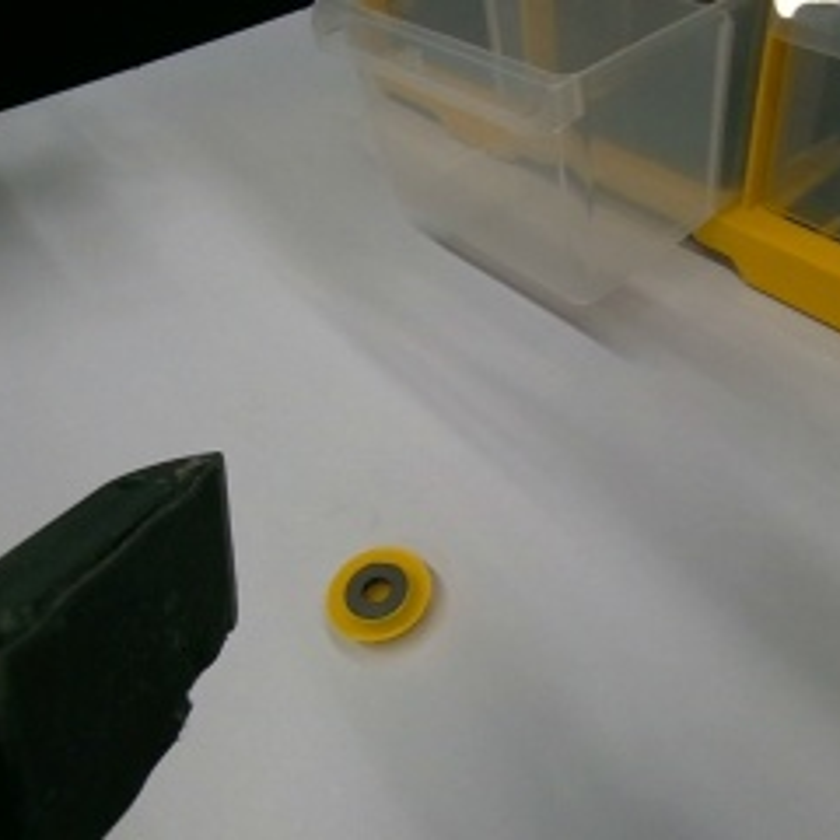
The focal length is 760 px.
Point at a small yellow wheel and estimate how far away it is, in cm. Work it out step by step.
Position in the image: (383, 582)
Edges: (342, 632), (416, 558)
Span in the image = √((416 - 342)² + (632 - 558)²) = 105 px
Real span ≈ 2.9 cm
Depth = focal length · real span / span in the image = 760 · 2.9 / 105 = 21.0 cm
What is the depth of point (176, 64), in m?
0.500
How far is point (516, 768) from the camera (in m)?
0.183
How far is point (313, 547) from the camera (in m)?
0.232
